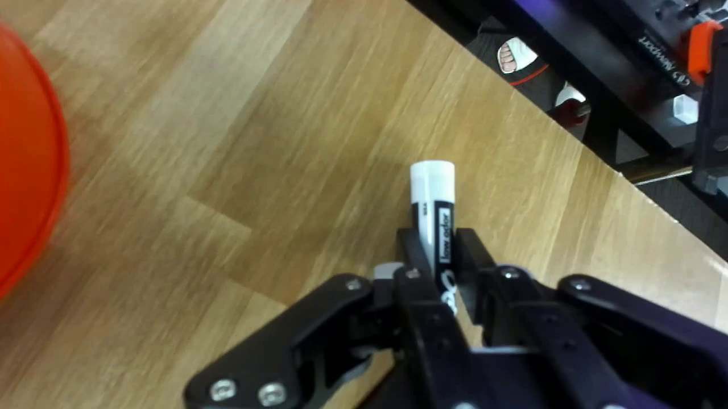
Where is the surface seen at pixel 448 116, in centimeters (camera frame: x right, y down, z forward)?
(4.0, -4.3, 19.7)

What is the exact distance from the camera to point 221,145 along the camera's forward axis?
154 millimetres

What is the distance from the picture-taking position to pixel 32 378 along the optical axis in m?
0.12

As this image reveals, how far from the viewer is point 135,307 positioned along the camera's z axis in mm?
136

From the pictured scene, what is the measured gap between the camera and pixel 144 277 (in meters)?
0.14

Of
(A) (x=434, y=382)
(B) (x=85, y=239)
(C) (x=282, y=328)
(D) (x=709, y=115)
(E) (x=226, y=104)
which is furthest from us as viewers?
(D) (x=709, y=115)

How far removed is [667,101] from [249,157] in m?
0.25

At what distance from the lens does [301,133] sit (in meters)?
0.17

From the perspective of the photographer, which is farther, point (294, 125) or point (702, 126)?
point (702, 126)

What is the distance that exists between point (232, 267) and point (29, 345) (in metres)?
0.06

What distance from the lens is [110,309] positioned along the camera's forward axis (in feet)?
0.44

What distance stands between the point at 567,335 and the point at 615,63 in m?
0.21

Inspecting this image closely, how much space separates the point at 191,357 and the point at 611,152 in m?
0.27

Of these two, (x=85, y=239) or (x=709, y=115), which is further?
(x=709, y=115)

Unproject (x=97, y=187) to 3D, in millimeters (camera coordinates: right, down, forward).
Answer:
(-87, -6, 136)

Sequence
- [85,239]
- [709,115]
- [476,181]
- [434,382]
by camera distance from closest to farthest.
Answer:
[434,382]
[85,239]
[476,181]
[709,115]

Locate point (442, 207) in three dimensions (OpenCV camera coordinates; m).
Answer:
(0.032, 0.000, 0.168)

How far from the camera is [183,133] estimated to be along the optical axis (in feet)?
0.49

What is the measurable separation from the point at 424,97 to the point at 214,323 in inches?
5.13

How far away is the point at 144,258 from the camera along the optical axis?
0.456 ft

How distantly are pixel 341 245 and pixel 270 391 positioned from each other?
8.6cm

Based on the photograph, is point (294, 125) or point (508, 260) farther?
point (508, 260)

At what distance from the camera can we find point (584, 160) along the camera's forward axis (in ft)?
0.76
